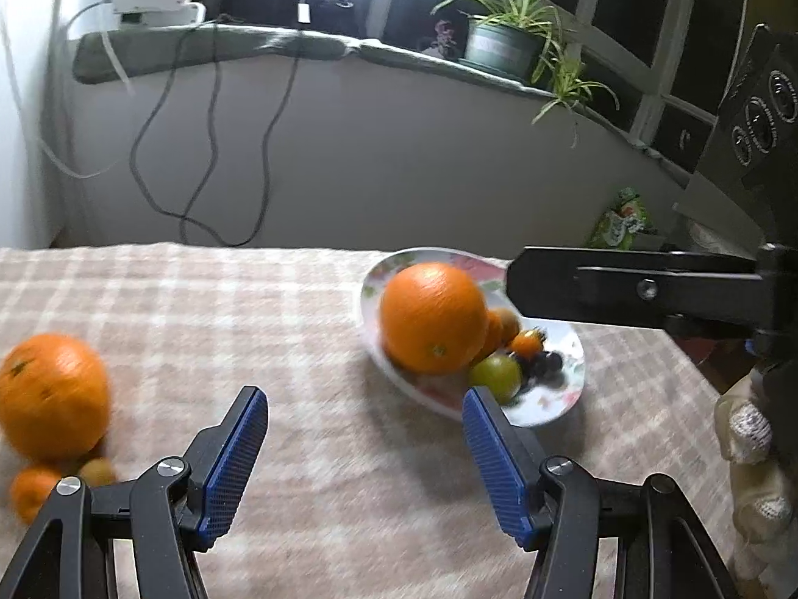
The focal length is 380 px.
What's the depth to the potted plant at (510, 39)? approx. 0.524 m
What's the grasp width for the large orange at (432, 306)? approx. 0.061 m
